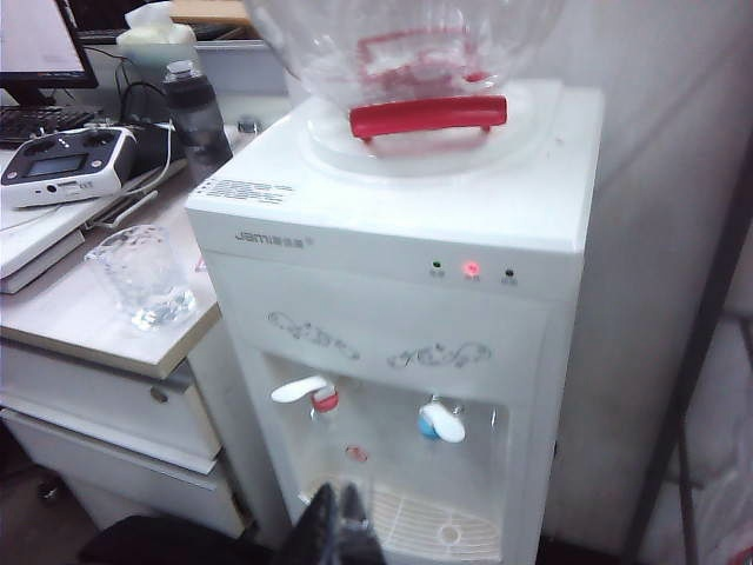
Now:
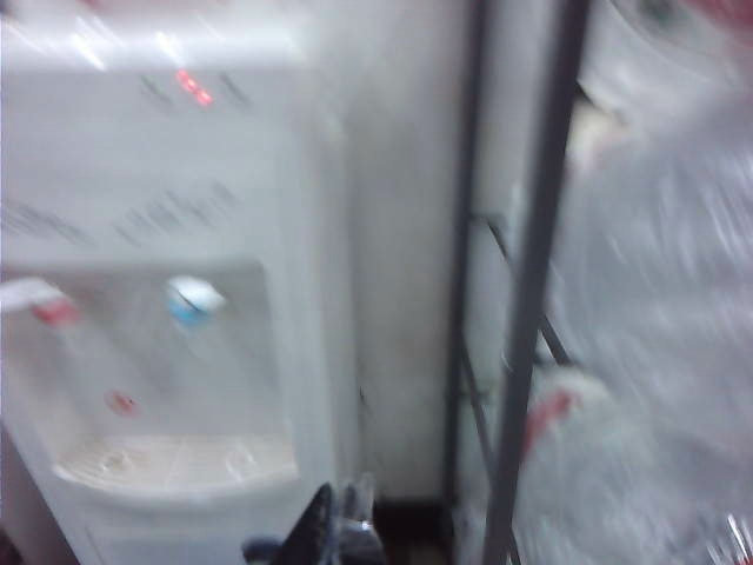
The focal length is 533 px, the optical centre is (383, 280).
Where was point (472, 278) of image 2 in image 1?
[704, 371]
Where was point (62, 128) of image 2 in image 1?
[360, 285]
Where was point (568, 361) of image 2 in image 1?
out of view
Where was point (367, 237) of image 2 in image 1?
[591, 312]
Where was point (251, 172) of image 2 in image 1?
[515, 343]
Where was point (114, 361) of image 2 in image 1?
[358, 426]
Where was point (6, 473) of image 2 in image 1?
[256, 468]
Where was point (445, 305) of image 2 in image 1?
[666, 389]
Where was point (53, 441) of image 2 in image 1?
[303, 476]
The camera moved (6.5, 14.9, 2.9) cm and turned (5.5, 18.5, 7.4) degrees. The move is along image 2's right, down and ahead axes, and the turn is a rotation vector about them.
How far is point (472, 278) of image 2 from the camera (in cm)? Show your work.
Match in image 1: (704, 371)
Lens distortion: small
Corrected for the turn = (704, 371) rotated by (-5.5, -18.5, -7.4) degrees = (516, 382)
Disparity in y = 382 - 278 = 104 px
Pixels from centre = 382 - 280 = 102 px
Depth = (focal length × move down - pixels from centre × move ahead) / disparity = (533 × 14.9 - 102 × 2.9) / 104 = (7941.7 - 295.8) / 104 = 7645.9 / 104 = 73.5 cm
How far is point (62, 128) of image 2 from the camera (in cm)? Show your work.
Match in image 1: (360, 285)
Lens distortion: small
Corrected for the turn = (360, 285) rotated by (-5.5, -18.5, -7.4) degrees = (183, 354)
Disparity in y = 354 - 128 = 226 px
Pixels from centre = 354 - 280 = 74 px
Depth = (focal length × move down - pixels from centre × move ahead) / disparity = (533 × 14.9 - 74 × 2.9) / 226 = (7941.7 - 214.6) / 226 = 7727.1 / 226 = 34.2 cm
